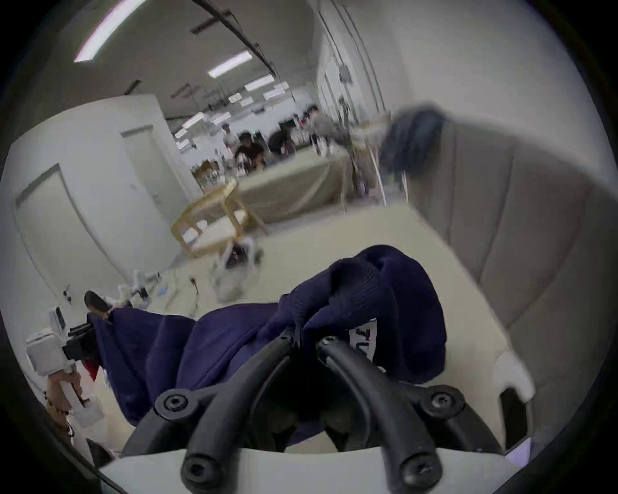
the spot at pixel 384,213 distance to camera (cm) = 71
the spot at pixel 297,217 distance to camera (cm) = 196
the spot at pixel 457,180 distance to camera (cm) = 29
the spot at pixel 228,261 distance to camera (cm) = 68
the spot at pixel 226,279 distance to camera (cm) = 61
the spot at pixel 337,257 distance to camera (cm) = 60
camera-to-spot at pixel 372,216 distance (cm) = 72
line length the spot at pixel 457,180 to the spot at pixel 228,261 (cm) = 78
